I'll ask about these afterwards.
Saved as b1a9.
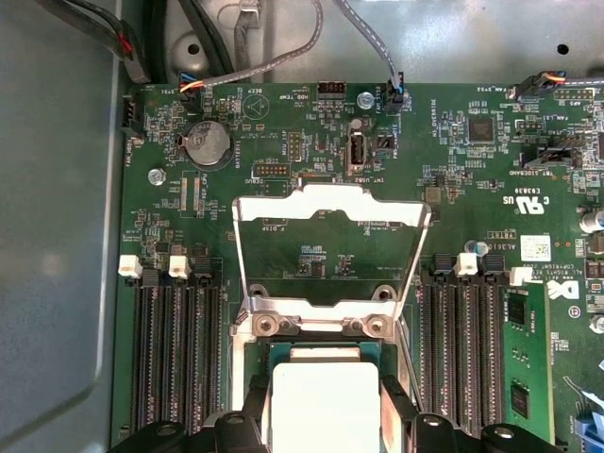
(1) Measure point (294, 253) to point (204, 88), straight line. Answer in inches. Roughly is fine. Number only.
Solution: 3
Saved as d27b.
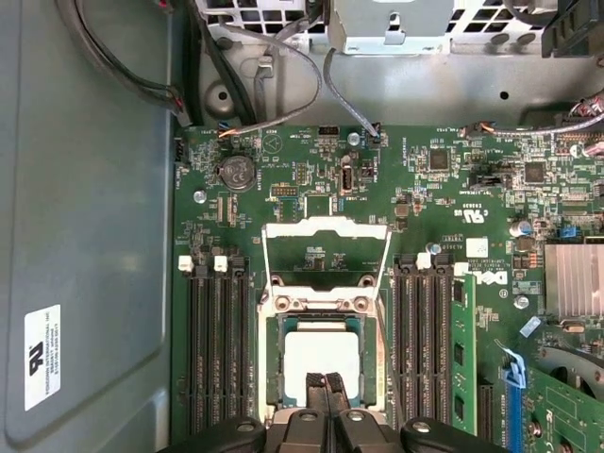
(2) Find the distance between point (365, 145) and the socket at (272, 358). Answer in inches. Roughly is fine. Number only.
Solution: 6
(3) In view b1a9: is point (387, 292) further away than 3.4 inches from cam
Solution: yes
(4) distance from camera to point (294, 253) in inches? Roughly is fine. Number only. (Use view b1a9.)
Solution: 6
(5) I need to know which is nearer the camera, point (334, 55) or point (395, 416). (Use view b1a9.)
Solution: point (395, 416)
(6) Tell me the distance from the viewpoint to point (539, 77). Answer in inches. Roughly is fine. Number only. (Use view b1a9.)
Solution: 6
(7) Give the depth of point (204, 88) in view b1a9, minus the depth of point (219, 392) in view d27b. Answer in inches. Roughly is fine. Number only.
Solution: -2
